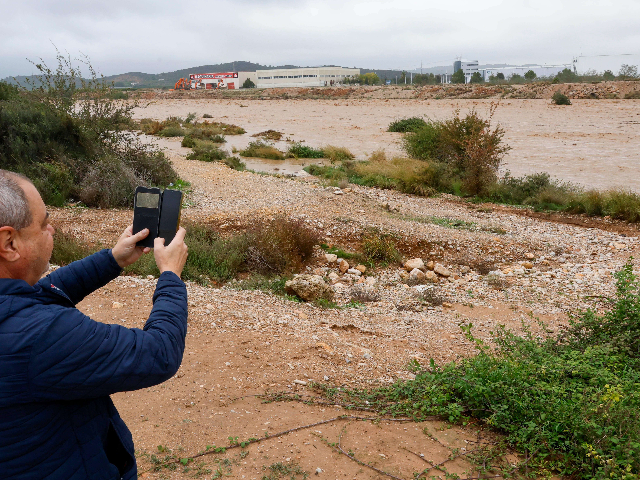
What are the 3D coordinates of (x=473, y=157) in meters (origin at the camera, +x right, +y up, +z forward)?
(4.30, 2.30, 13.87)

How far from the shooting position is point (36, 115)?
1074 centimetres

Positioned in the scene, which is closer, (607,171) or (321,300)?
(321,300)

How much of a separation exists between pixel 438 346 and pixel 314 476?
2.44 meters

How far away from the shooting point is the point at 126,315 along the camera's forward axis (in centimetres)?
454

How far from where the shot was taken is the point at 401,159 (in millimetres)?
16089

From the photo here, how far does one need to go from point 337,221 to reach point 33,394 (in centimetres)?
786

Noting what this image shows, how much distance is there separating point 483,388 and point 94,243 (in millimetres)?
6001

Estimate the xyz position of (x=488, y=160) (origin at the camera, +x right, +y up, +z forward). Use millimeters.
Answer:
(4769, 2246, 14028)

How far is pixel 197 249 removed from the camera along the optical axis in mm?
6840

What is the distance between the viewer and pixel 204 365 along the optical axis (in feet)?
12.4

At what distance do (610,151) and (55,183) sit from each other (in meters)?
22.3

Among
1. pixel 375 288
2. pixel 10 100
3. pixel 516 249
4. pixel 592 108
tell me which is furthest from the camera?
pixel 592 108

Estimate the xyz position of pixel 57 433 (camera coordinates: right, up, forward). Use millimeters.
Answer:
(-693, -510, 1268)

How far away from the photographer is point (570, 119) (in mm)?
35760

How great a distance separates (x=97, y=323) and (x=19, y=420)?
0.96 ft

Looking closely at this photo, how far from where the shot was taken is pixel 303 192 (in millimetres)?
11493

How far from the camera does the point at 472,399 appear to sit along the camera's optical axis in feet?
10.9

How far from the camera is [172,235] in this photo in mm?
1705

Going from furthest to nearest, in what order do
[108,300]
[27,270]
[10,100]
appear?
[10,100] → [108,300] → [27,270]

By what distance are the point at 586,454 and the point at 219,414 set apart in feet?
7.09

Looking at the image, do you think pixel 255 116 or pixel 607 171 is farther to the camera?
pixel 255 116
